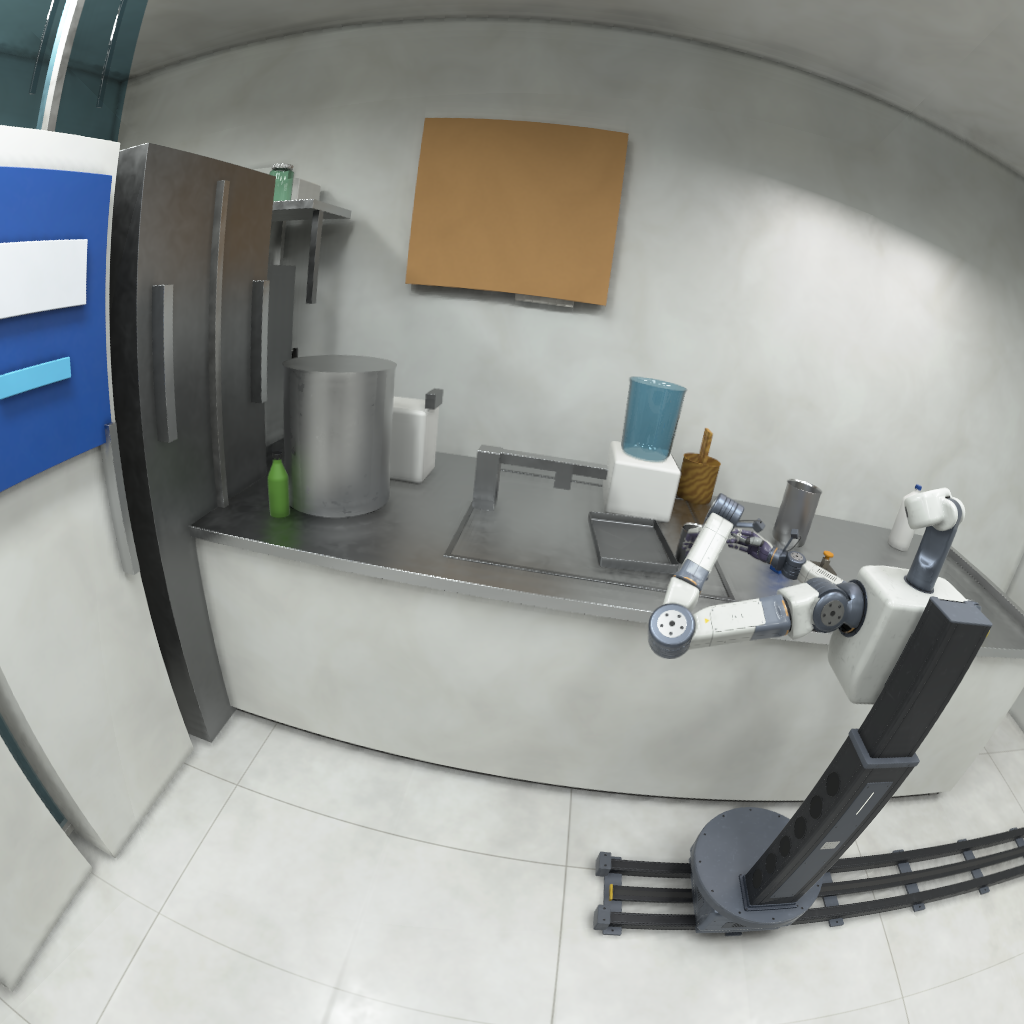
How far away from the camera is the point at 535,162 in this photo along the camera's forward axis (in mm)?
1945

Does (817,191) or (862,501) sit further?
(862,501)

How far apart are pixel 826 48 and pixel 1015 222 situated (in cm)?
147.7

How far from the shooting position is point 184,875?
3.920 ft

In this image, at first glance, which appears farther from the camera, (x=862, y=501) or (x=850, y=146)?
(x=862, y=501)

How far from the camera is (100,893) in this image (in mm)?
1013

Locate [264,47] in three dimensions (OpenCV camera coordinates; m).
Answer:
(-1.302, -2.444, 1.829)

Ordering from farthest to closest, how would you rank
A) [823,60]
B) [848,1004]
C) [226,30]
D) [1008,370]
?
[1008,370], [226,30], [823,60], [848,1004]

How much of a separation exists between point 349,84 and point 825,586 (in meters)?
2.811

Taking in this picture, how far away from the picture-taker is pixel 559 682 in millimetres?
1584

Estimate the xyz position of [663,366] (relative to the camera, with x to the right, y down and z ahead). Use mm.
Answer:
(690, -662, 2301)

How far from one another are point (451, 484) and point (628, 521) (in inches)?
28.05

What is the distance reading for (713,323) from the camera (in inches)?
86.25

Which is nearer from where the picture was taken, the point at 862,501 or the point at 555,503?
the point at 555,503

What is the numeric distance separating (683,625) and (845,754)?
52.3 cm

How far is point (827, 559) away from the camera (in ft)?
5.788

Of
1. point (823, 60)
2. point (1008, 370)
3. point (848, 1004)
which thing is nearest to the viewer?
point (848, 1004)

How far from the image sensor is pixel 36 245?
2.349ft

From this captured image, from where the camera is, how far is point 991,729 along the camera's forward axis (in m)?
1.491

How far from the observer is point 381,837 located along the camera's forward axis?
1.525m

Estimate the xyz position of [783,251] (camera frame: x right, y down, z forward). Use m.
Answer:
(1.234, -1.184, 2.007)

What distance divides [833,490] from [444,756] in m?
2.230

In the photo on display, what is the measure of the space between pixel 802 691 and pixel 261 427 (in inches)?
85.25
